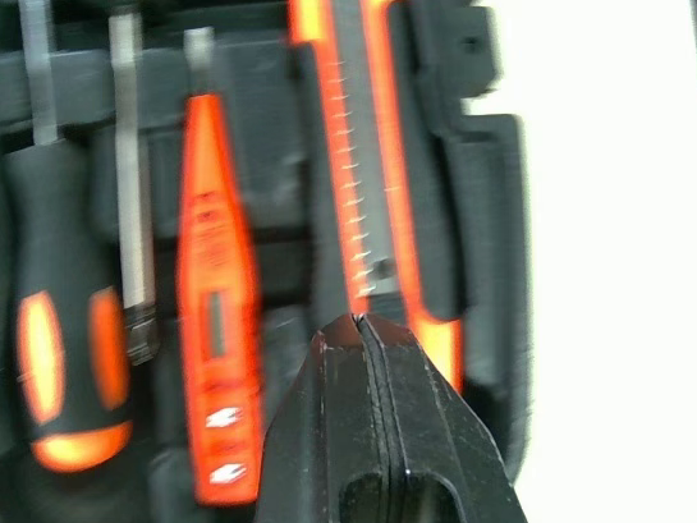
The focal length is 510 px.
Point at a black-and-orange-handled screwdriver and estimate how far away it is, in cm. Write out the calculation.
Location: (219, 288)
Opposite edges: (210, 28), (223, 504)
Size in the image = sqrt((223 - 210)^2 + (504 - 28)^2) = 476 px
Physical size ≈ 12.5 cm
Distance = focal length * physical size / size in the image = 510 * 12.5 / 476 = 13.4 cm
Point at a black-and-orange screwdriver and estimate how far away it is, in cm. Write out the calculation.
Location: (370, 273)
Opposite edges: (312, 199), (440, 188)
Size in the image = sqrt((440 - 312)^2 + (199 - 188)^2) = 128 px
Physical size ≈ 3.3 cm
Distance = focal length * physical size / size in the image = 510 * 3.3 / 128 = 13.1 cm
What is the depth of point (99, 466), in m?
0.131
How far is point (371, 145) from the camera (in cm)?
13.1
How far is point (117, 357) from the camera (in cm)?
13.0
